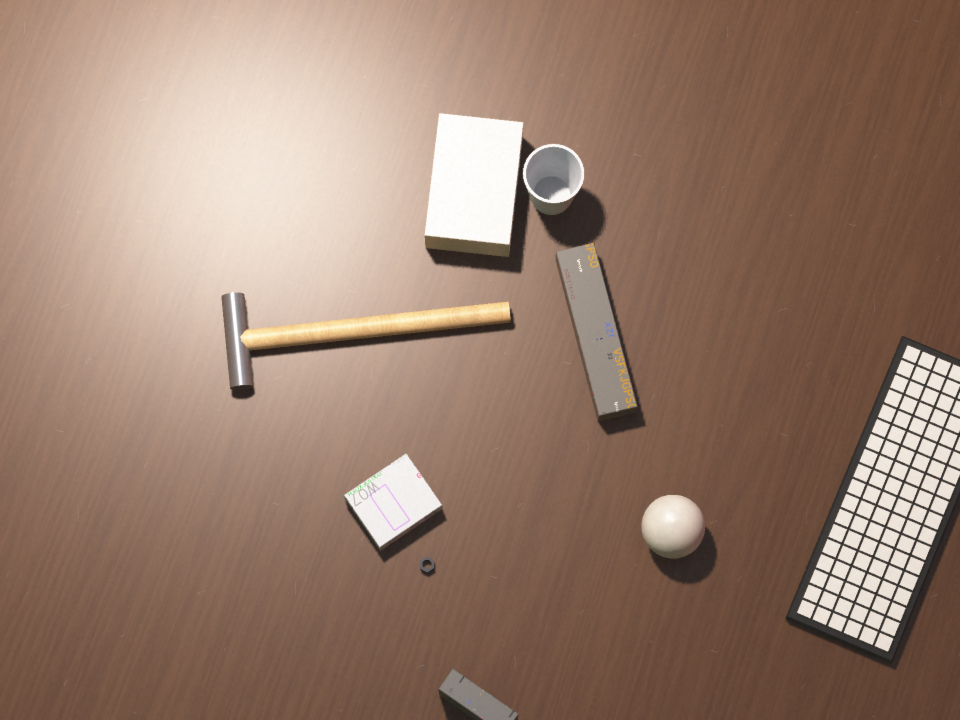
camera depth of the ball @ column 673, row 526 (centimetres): 331
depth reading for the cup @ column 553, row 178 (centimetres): 346
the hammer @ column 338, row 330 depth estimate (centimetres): 340
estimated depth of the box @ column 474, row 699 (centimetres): 327
